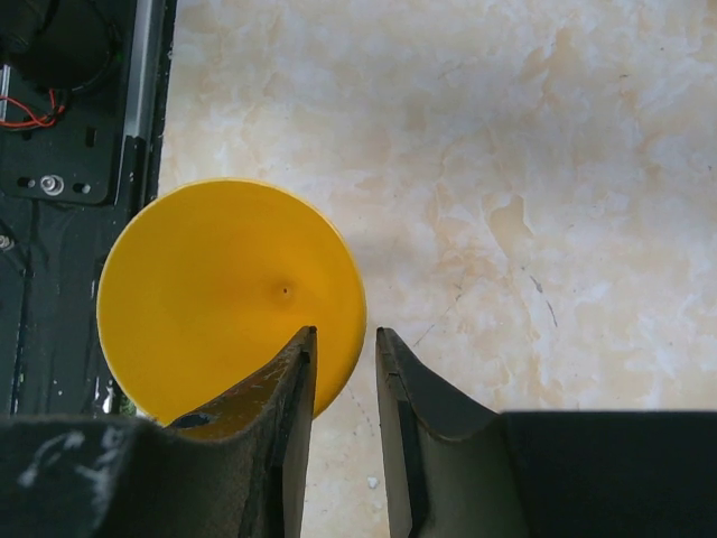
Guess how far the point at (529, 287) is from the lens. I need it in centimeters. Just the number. 30.7
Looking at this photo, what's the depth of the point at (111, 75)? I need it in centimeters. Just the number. 28.5
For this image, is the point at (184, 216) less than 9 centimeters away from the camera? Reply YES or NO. NO
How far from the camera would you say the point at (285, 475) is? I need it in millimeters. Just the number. 73
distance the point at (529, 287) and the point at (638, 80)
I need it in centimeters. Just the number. 16.8
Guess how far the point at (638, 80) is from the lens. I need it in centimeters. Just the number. 30.9
